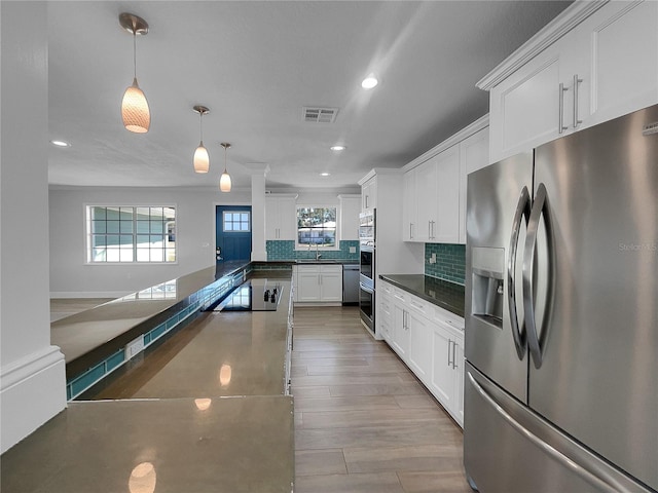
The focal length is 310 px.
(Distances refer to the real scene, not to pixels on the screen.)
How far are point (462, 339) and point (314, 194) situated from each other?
17.0ft

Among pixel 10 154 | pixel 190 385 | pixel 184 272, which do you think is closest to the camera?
pixel 10 154

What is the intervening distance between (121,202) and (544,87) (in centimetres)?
792

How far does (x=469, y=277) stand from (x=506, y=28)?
4.14ft

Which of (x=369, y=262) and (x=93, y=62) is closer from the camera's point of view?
(x=93, y=62)

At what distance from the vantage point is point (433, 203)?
128 inches

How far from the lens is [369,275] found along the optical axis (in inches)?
175

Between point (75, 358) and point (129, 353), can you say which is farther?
point (129, 353)

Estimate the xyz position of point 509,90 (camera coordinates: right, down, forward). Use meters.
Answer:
(0.92, -0.79, 1.59)

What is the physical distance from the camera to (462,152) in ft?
8.86

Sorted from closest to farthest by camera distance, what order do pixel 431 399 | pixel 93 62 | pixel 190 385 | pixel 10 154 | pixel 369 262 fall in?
pixel 10 154
pixel 190 385
pixel 93 62
pixel 431 399
pixel 369 262

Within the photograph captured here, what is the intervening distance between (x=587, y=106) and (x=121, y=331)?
1.87 m

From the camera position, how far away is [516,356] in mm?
1333

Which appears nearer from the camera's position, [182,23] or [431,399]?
[182,23]

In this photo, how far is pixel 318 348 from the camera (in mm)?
3814

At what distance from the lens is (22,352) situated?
0.62 meters

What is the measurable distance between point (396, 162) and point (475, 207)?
8.94 feet

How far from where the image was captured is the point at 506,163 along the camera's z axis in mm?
1405

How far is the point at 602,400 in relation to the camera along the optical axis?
0.98 m

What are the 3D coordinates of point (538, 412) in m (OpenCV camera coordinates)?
(0.82, 0.65, 1.23)

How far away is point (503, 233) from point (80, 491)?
1.57 metres

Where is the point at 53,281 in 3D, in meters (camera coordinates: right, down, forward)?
(-5.99, 0.77, 6.81)

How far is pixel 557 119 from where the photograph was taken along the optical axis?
4.26 feet
